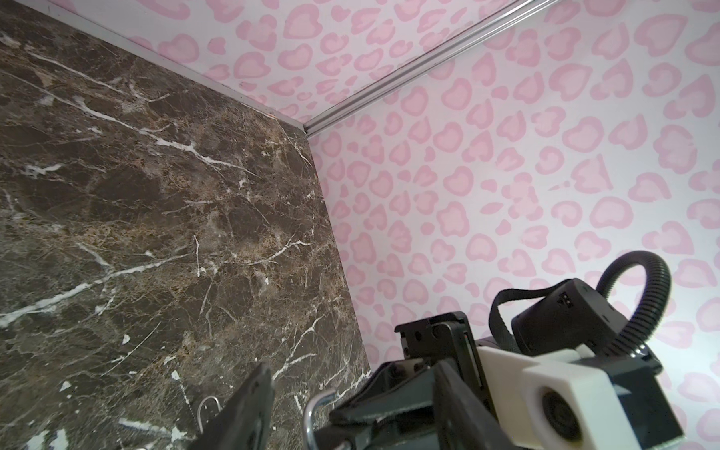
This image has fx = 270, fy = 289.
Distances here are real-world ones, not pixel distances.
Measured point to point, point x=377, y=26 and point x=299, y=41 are 161 millimetres apart.
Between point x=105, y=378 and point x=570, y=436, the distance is 367 millimetres.
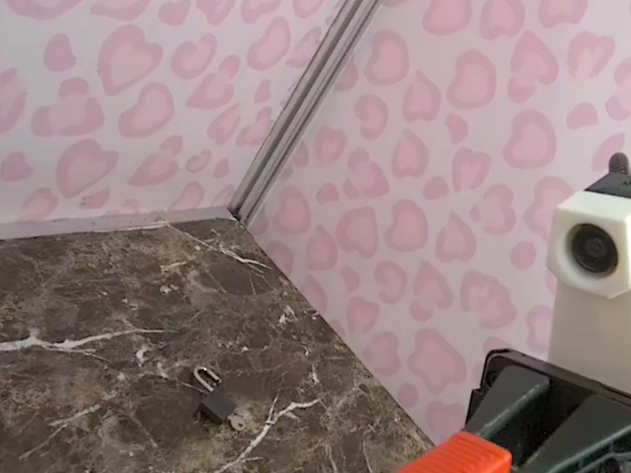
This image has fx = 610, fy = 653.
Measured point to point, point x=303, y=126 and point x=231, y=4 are 239 millimetres apart.
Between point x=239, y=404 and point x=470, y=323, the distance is 347 millimetres.
